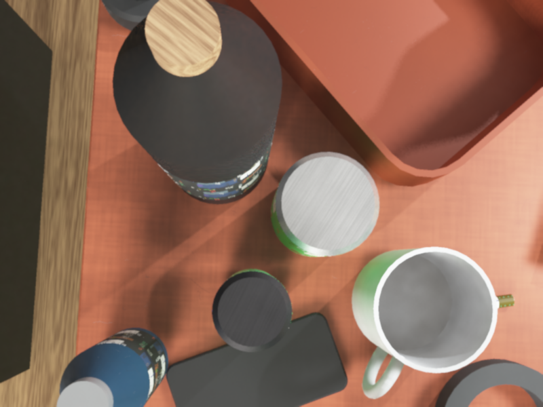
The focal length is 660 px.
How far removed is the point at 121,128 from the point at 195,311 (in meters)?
0.171

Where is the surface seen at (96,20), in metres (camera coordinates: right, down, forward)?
(-0.408, -0.426, 1.533)

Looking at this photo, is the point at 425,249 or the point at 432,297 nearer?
the point at 425,249

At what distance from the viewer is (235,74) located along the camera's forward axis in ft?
0.987

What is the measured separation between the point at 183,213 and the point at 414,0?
0.279 meters

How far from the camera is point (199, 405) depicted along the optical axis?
547mm

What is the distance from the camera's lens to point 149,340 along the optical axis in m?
0.519

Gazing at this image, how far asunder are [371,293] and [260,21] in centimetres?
23.6

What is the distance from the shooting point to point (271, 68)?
0.333 metres

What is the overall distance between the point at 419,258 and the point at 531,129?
0.155 meters

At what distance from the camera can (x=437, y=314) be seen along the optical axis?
0.565 m

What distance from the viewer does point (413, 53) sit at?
585mm

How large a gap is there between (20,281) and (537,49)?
113.2cm

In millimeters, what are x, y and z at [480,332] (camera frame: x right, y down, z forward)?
(154, 94, 484)

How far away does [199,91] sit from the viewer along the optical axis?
0.961 ft

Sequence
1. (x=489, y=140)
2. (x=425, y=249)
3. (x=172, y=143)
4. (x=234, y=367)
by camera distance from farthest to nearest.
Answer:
(x=234, y=367) > (x=489, y=140) > (x=425, y=249) > (x=172, y=143)

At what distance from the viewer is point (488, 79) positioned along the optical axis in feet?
1.920

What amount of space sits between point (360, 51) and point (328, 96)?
0.265 ft

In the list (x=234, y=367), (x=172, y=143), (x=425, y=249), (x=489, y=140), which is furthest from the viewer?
(x=234, y=367)

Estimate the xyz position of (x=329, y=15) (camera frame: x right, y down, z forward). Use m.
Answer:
(0.052, -0.167, 0.585)

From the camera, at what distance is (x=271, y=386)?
0.550 m

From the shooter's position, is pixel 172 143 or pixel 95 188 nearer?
pixel 172 143
